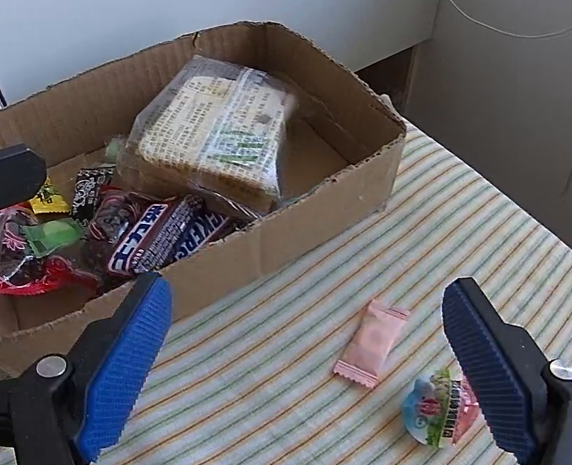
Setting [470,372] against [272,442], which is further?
[272,442]

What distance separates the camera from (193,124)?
0.750ft

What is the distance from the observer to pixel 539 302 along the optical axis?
22.5 cm

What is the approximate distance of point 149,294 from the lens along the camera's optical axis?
103 mm

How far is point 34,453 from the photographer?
0.176ft

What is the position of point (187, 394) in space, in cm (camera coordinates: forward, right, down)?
(20.2, -5.0, 8.3)

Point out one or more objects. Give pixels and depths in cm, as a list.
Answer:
- pink crimped-edge sachet (371,343): 21.4 cm
- round foil-lidded jelly cup (437,408): 18.1 cm

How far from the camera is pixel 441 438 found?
0.584 feet

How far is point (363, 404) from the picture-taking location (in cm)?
20.0

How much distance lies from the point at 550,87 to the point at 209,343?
55.1 cm

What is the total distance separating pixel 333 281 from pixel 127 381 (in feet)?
0.545

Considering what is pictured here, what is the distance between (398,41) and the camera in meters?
0.590

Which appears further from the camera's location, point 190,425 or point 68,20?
point 68,20

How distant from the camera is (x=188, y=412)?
197 mm

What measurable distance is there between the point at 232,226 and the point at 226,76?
0.101 metres

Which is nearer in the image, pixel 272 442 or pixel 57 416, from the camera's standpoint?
pixel 57 416

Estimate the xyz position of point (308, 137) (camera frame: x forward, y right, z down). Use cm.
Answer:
(30.3, 1.6, -6.9)

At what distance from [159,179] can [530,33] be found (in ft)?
1.741
